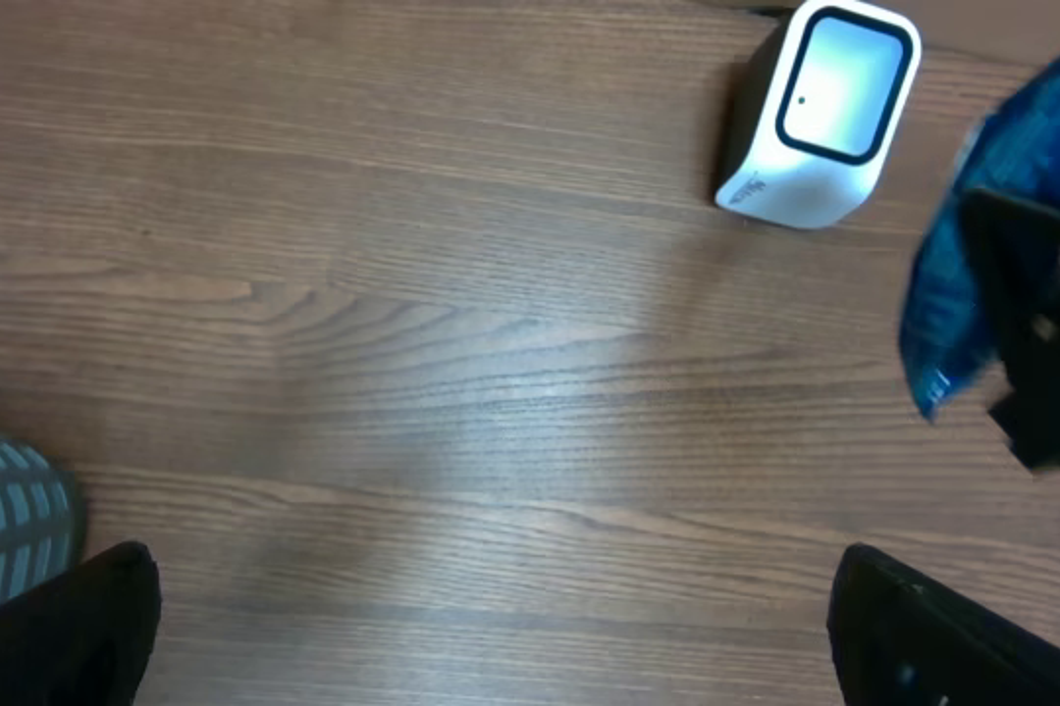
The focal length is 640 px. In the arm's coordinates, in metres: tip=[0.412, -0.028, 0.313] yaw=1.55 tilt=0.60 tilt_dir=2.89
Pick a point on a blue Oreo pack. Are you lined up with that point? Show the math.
Blue Oreo pack: at (1039, 155)
Going straight down, the gripper lands at: (404, 471)
Error right in the picture ≈ 0.224 m
Error up in the picture ≈ 0.129 m
Picture right, in the arm's axes = (cos(yaw), sin(yaw)) = (cos(1.55), sin(1.55)) = (0.021, 1.000)
Picture up, in the arm's axes = (-sin(yaw), cos(yaw)) = (-1.000, 0.021)
Move = error right · picture right + error up · picture up = 0.224 · (0.021, 1.000) + 0.129 · (-1.000, 0.021) = (-0.124, 0.227) m
Target = tip + move = (0.412, -0.028) + (-0.124, 0.227) = (0.288, 0.199) m
Distance to move = √((-0.124)² + 0.227²) = 0.259 m
Lined up (within 0.02 m)? 0.259 ≥ 0.02, so no
